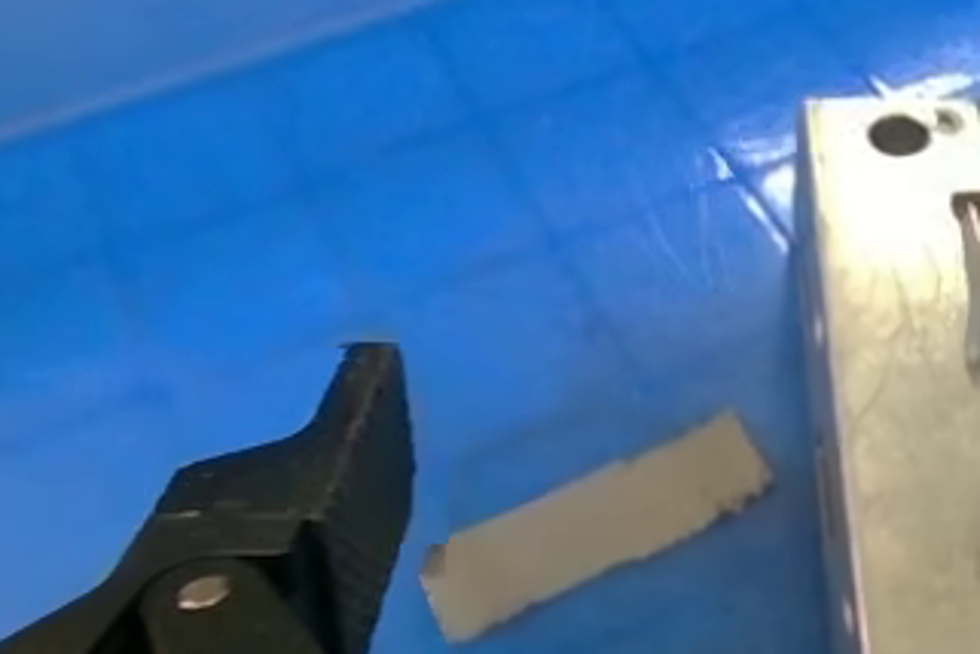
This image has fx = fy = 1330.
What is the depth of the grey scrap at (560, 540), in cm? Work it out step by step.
Actual span ≈ 7.3 cm
Edges: (428, 603), (759, 448)
Apparent span = √((759 - 428)² + (603 - 448)²) = 365 px
Depth = focal length × actual span / apparent span = 1330 × 7.3 / 365 = 26.6 cm
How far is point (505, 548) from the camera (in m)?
0.263
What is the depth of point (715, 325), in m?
0.297
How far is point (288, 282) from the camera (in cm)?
31.0
